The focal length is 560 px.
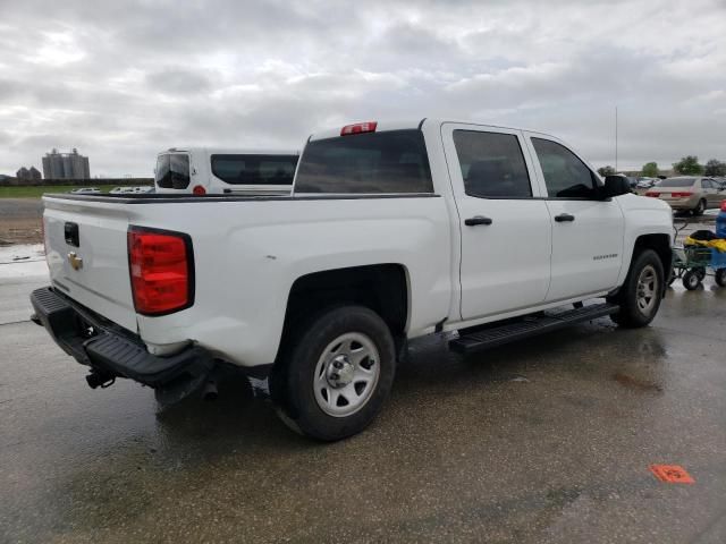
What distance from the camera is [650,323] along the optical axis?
6145 mm

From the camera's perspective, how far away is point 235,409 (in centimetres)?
388

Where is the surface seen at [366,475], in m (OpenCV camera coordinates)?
(0.02, 1.09, 3.02)

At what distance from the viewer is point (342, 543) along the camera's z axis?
247cm

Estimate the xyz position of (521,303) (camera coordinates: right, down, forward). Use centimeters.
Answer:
(122, 24, 435)

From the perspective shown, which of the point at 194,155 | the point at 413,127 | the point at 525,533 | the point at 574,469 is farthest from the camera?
the point at 194,155

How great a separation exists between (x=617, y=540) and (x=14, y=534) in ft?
8.84

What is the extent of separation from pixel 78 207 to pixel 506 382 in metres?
3.23

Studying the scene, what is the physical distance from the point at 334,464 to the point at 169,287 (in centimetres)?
135

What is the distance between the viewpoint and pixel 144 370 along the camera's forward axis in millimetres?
2643

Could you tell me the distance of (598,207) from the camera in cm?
500

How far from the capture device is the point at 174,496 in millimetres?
2836

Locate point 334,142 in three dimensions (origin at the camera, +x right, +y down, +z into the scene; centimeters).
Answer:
(-23, -105, 455)

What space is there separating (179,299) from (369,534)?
1384 millimetres

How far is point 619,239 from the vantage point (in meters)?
5.23

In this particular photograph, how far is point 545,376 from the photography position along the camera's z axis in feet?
14.8

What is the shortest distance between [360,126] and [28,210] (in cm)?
3112

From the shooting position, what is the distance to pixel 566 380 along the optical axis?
4410 millimetres

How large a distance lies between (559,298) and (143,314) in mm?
3411

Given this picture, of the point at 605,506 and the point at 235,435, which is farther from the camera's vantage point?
the point at 235,435

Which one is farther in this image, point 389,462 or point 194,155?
point 194,155

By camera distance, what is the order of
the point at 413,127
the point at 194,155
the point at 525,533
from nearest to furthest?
1. the point at 525,533
2. the point at 413,127
3. the point at 194,155

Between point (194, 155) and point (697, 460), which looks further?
point (194, 155)
